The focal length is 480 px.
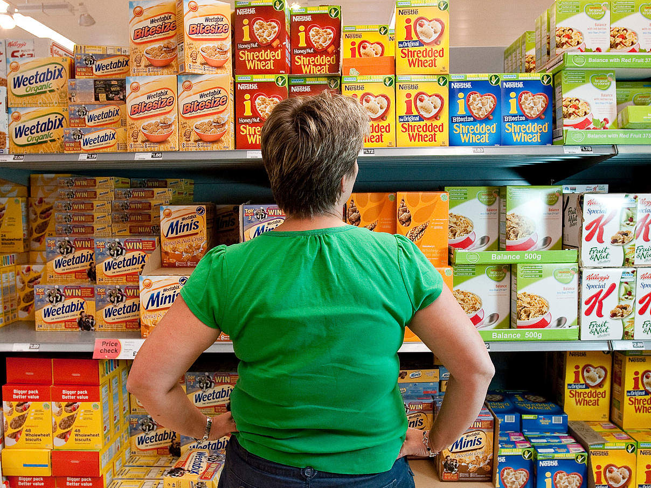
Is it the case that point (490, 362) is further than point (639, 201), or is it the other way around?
point (639, 201)

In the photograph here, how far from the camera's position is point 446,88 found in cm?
185

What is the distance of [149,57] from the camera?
1859 mm

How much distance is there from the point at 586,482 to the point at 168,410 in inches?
67.9

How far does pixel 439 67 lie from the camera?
6.00ft

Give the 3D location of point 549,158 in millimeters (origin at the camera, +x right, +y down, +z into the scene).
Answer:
(960, -366, 2037)

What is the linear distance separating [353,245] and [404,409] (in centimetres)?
45

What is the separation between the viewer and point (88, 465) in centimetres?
194

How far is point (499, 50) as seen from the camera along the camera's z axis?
8.18ft

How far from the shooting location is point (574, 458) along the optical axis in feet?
6.26

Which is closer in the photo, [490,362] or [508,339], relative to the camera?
[490,362]

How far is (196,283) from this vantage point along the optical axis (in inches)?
41.1

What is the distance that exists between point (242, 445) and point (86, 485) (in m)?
1.23

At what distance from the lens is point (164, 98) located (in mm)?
1838

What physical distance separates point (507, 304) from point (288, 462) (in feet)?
4.04

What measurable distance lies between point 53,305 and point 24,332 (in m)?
0.17

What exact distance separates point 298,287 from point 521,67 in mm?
1852

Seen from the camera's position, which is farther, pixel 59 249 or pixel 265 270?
pixel 59 249

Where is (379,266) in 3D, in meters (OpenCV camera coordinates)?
(0.12, 0.05, 1.03)

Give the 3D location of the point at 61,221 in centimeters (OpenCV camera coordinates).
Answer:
(-117, -10, 211)

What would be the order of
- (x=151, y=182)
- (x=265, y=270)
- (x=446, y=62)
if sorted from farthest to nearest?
1. (x=151, y=182)
2. (x=446, y=62)
3. (x=265, y=270)

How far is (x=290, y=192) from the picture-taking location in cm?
107

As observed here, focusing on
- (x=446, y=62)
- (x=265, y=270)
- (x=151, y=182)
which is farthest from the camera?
(x=151, y=182)
